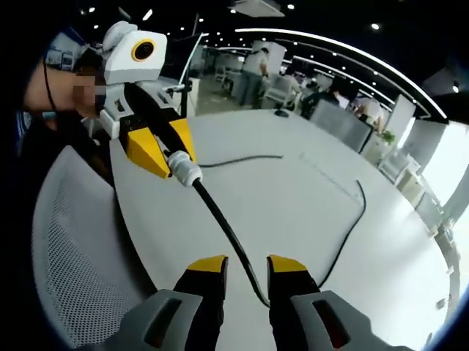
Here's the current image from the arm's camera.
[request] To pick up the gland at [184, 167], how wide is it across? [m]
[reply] 0.019
